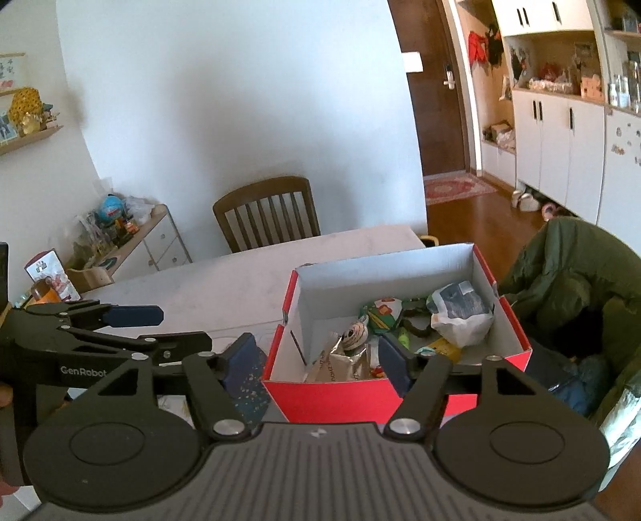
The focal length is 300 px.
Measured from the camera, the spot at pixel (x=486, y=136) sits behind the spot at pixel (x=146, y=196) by 1.11 meters.
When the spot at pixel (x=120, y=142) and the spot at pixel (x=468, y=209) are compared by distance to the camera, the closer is the spot at pixel (x=120, y=142).
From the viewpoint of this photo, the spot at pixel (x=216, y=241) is 1.48 meters away.
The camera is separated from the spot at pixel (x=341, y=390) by 0.28 meters.
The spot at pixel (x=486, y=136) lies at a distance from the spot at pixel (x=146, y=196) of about 2.92 meters.
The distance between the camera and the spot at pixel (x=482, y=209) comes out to 2.15 meters.
